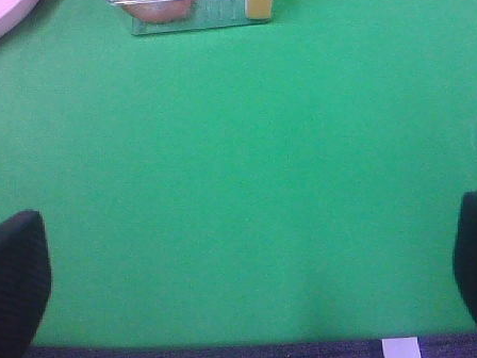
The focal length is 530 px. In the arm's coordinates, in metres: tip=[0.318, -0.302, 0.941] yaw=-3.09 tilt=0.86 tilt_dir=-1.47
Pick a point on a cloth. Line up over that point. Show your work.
Cloth: at (253, 131)
Where the gripper would land: (255, 332)
Error right in the image ~ 0.001 m
Error up in the image ~ 0.131 m
Image right, in the arm's axes = (cos(yaw), sin(yaw)) = (cos(-3.09), sin(-3.09)) = (-0.999, -0.052)
Image up, in the arm's axes = (-sin(yaw), cos(yaw)) = (0.052, -0.999)
Move = error right * image right + error up * image up = 0.001 * (-0.999, -0.052) + 0.131 * (0.052, -0.999) = (0.006, -0.131) m
New position = tip + move = (0.318, -0.302) + (0.006, -0.131) = (0.324, -0.433) m
Length of the move = sqrt(0.006**2 + (-0.131)**2) = 0.131 m
Lined up before the move (within 0.02 m)? 0.131 >= 0.02, so no
